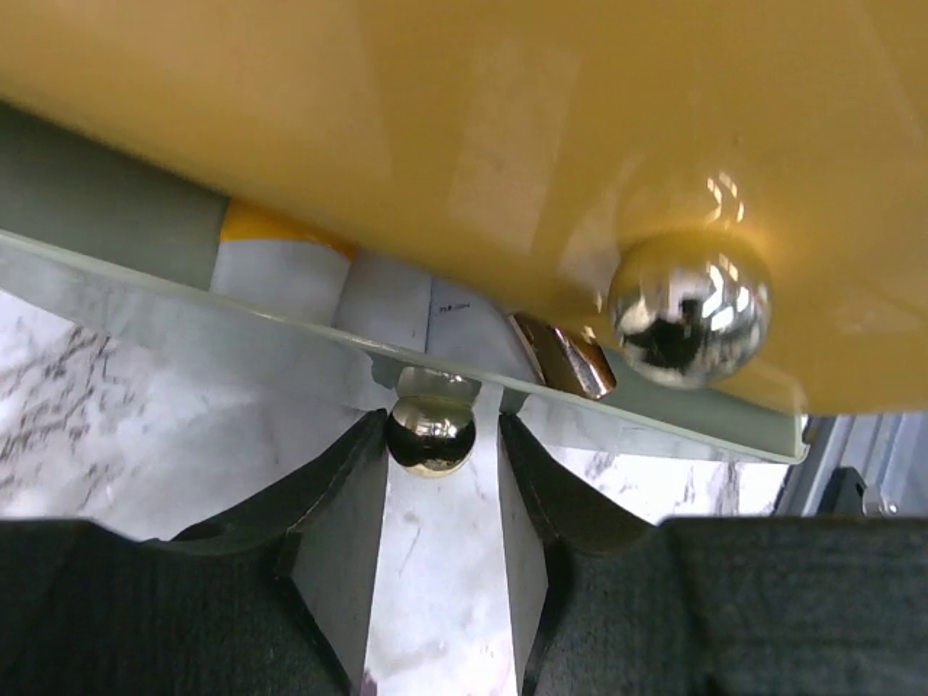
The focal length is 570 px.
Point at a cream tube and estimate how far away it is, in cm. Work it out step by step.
Pixel: (282, 264)
Endpoints: (219, 244), (343, 283)
Apparent size = sqrt((343 - 219)^2 + (283 - 244)^2) = 130 px
True size ≈ 2.8 cm
Distance from the camera = focal length * true size / apparent size = 570 * 2.8 / 130 = 12.3 cm
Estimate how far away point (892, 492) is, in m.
0.407
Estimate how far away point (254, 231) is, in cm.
11.8
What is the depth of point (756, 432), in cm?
16.8
